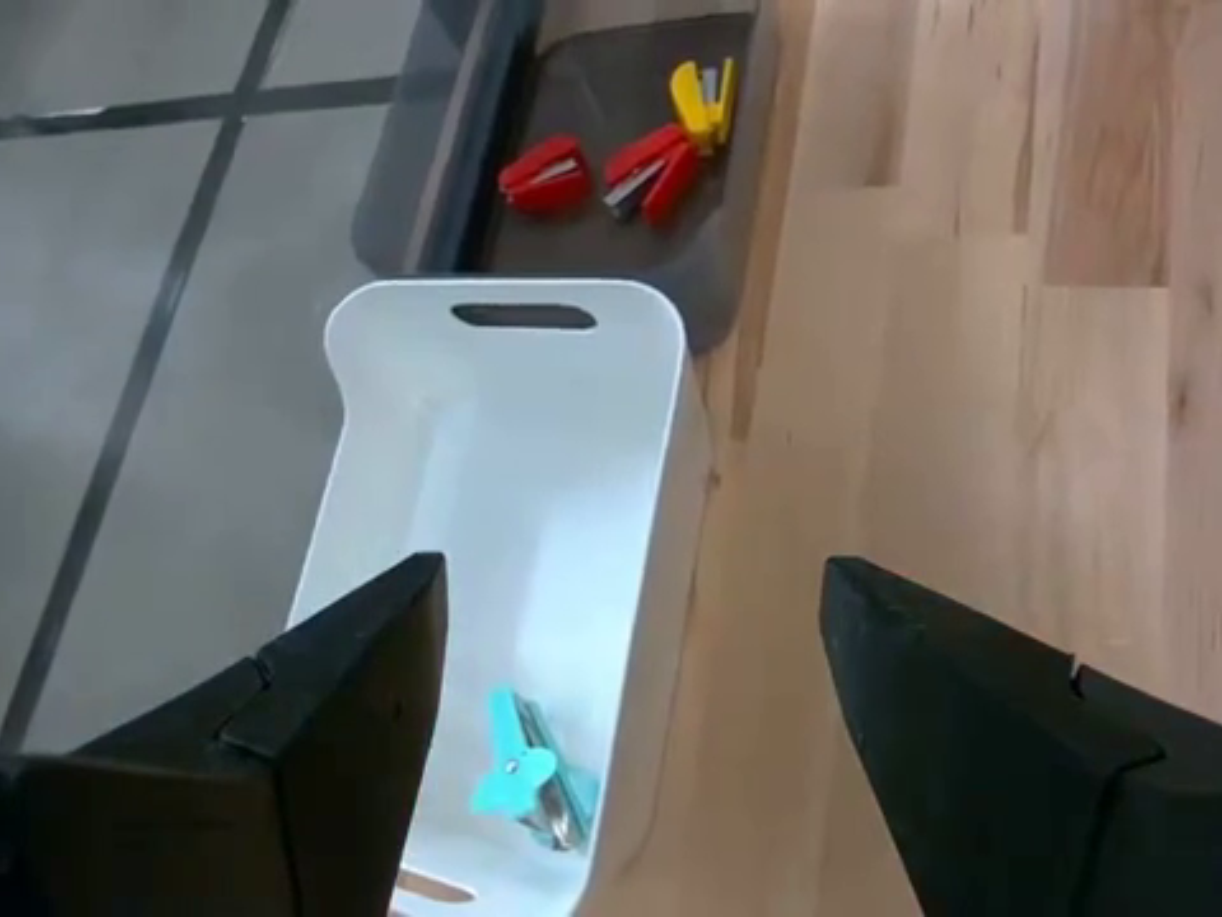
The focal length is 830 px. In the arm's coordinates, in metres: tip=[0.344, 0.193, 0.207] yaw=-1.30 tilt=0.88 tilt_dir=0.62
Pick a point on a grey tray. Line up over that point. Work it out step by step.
Grey tray: pixel (612, 154)
Going straight down, the gripper lands at: (829, 767)
Offset right in the image ≈ -0.056 m
Offset up in the image ≈ 0.267 m
Image right, in the arm's axes = (cos(yaw), sin(yaw)) = (cos(-1.30), sin(-1.30)) = (0.267, -0.964)
Image up, in the arm's axes = (-sin(yaw), cos(yaw)) = (0.964, 0.267)
Move = offset right × image right + offset up × image up = -0.056 × (0.267, -0.964) + 0.267 × (0.964, 0.267) = (0.242, 0.125) m
Goal = tip + move = (0.344, 0.193) + (0.242, 0.125) = (0.586, 0.318) m
Distance to move = √(0.242² + 0.125²) = 0.272 m
Lined up already (within 0.02 m)? 0.272 ≥ 0.02, so no
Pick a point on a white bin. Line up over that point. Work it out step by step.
White bin: pixel (510, 638)
Going straight down, the gripper lands at: (829, 767)
Offset right in the image ≈ -0.111 m
Offset up in the image ≈ 0.052 m
Image right, in the arm's axes = (cos(yaw), sin(yaw)) = (cos(-1.30), sin(-1.30)) = (0.267, -0.964)
Image up, in the arm's axes = (-sin(yaw), cos(yaw)) = (0.964, 0.267)
Move = offset right × image right + offset up × image up = -0.111 × (0.267, -0.964) + 0.052 × (0.964, 0.267) = (0.020, 0.121) m
Goal = tip + move = (0.344, 0.193) + (0.020, 0.121) = (0.364, 0.314) m
Distance to move = √(0.020² + 0.121²) = 0.123 m
Lined up already (within 0.02 m)? 0.123 ≥ 0.02, so no
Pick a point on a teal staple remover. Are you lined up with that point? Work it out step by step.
Teal staple remover: pixel (530, 780)
Going straight down, the gripper lands at: (829, 767)
Offset right in the image ≈ -0.087 m
Offset up in the image ≈ -0.004 m
Image right, in the arm's axes = (cos(yaw), sin(yaw)) = (cos(-1.30), sin(-1.30)) = (0.267, -0.964)
Image up, in the arm's axes = (-sin(yaw), cos(yaw)) = (0.964, 0.267)
Move = offset right × image right + offset up × image up = -0.087 × (0.267, -0.964) + (-0.004) × (0.964, 0.267) = (-0.027, 0.083) m
Goal = tip + move = (0.344, 0.193) + (-0.027, 0.083) = (0.317, 0.276) m
Distance to move = √((-0.027)² + 0.083²) = 0.087 m
Lined up (within 0.02 m)? 0.087 ≥ 0.02, so no
